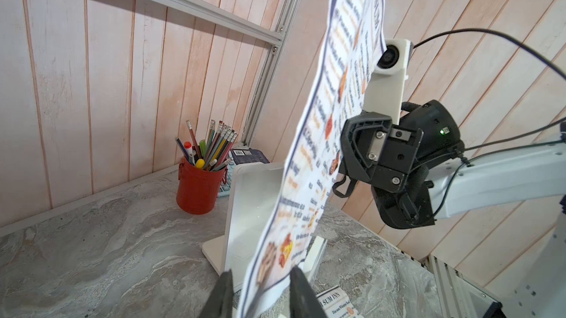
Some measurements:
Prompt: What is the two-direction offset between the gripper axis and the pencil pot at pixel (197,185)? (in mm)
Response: Left: 132 millimetres and down: 179 millimetres

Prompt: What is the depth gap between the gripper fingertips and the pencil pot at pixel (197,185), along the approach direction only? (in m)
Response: 0.319 metres

